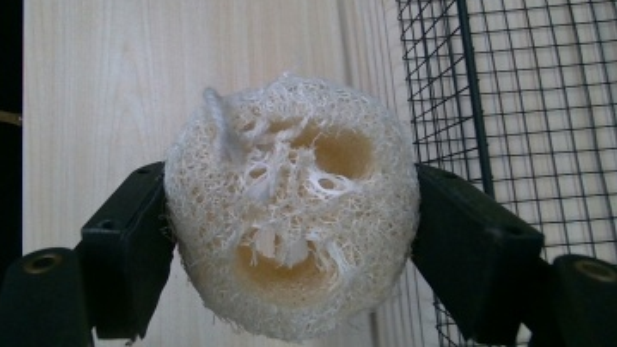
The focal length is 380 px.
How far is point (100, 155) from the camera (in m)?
0.234
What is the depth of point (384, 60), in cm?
23.3
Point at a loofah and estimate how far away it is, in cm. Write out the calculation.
Location: (293, 186)
Edges: (174, 228), (416, 186)
Apparent size = √((416 − 174)² + (228 − 186)²) = 246 px
Real size ≈ 5.4 cm
Distance from the camera = focal length × real size / apparent size = 380 × 5.4 / 246 = 8.3 cm
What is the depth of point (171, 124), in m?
0.234
